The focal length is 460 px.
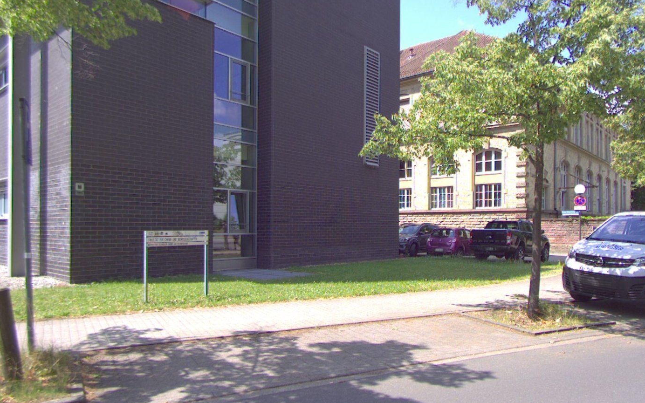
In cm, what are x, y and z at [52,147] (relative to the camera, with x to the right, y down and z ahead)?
(-649, -124, 1112)

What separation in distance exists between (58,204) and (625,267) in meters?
12.0

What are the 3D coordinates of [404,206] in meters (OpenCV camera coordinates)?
(6.47, 0.38, 36.37)

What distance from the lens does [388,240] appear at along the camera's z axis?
20177mm

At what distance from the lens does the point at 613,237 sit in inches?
351

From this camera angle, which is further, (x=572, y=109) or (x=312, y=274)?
(x=312, y=274)

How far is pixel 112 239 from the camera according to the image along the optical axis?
1129cm

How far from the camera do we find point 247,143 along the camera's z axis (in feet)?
51.8

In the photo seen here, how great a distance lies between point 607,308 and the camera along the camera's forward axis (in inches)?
334

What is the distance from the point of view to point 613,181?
54.2 m

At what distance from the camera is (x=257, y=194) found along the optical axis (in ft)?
50.5

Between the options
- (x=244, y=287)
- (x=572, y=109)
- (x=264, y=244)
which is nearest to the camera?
(x=572, y=109)

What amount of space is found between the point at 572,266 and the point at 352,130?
10.9m

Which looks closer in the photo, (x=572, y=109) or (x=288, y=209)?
(x=572, y=109)

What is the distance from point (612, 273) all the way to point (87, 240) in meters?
11.2

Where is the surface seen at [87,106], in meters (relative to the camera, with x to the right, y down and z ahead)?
(-5.51, -2.13, 10.90)

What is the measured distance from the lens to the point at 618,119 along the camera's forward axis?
1193cm

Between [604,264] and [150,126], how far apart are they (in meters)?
10.8

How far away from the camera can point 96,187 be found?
432 inches

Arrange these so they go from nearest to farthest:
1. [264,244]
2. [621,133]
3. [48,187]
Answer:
[48,187] < [621,133] < [264,244]

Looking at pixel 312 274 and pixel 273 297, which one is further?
pixel 312 274

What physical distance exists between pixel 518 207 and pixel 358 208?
16.7 meters

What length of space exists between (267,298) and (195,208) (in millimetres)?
5356
